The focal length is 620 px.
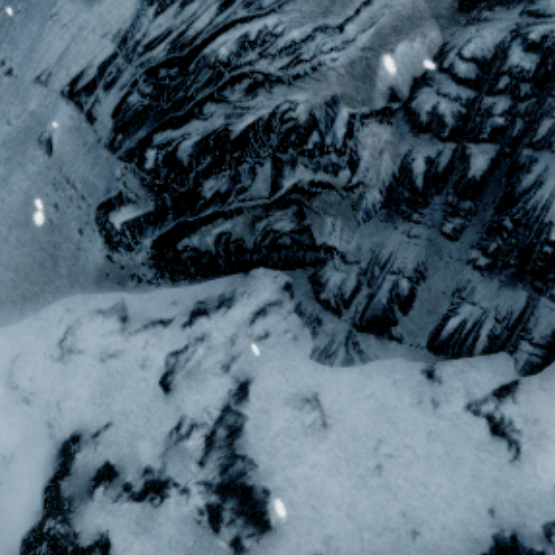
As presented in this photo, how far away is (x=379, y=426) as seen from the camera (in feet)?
11.9

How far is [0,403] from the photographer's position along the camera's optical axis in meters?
4.43

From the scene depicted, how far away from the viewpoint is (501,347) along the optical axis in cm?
350

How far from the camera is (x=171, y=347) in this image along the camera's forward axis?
161 inches

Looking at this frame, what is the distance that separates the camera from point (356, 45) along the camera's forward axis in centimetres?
354

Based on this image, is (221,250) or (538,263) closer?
(538,263)

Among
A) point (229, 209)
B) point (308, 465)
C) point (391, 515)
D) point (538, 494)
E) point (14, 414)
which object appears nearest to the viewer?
point (538, 494)

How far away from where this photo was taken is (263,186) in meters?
3.97

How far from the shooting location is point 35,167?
4778mm

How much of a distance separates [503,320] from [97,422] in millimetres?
2543

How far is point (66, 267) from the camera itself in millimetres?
4610

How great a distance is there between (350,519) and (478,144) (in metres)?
2.09

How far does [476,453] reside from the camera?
3.36 meters

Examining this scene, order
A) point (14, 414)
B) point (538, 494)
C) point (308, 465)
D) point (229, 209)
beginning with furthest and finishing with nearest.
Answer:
1. point (14, 414)
2. point (229, 209)
3. point (308, 465)
4. point (538, 494)

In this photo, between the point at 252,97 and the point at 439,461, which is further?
the point at 252,97

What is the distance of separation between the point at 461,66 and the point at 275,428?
2300 millimetres

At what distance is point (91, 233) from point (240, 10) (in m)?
1.95

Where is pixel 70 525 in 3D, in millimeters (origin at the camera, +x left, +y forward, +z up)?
(1189, 3615, -1377)

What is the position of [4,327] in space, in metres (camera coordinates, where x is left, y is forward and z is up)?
(2.13, 4.71, -0.37)

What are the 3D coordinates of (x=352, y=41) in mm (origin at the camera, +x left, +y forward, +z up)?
(-435, 3544, 1400)

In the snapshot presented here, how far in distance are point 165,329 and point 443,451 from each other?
187cm

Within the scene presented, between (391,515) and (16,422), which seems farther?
(16,422)

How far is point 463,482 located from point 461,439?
0.21 m
